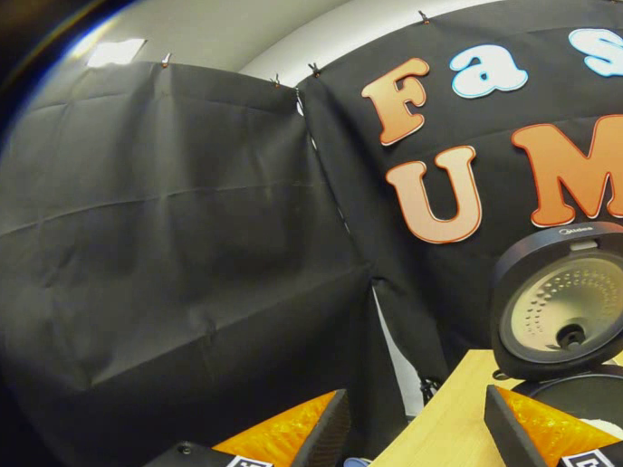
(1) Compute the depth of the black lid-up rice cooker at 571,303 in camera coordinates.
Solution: ~9.5 inches
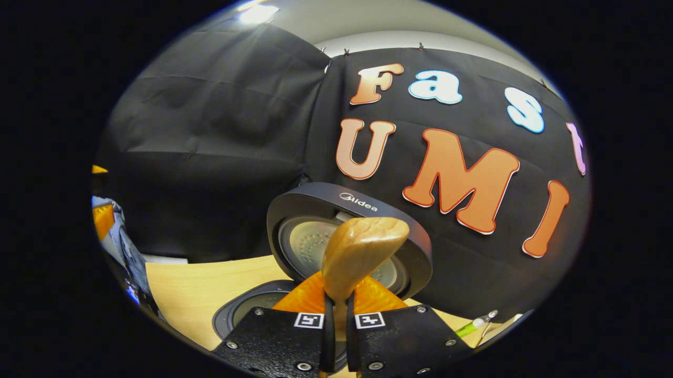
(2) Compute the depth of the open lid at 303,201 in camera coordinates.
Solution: ~5.5 inches
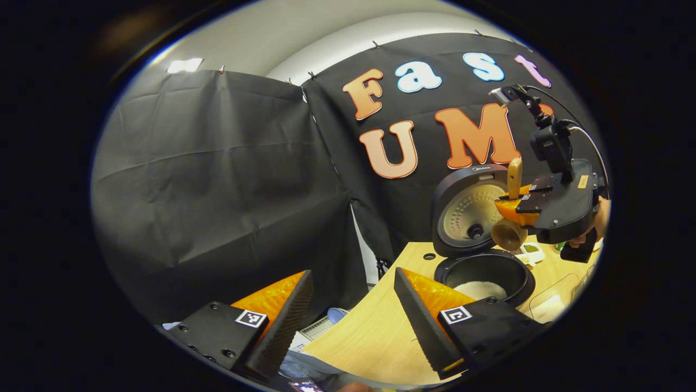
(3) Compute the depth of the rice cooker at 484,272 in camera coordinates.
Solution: ~13.4 inches
